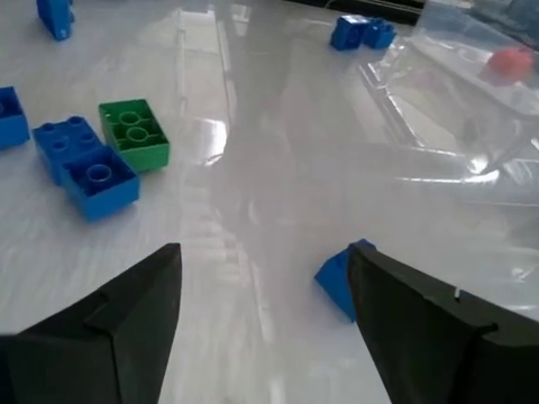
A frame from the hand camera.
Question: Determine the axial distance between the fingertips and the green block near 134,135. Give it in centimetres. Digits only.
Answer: 13.2

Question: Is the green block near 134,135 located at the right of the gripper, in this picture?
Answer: no

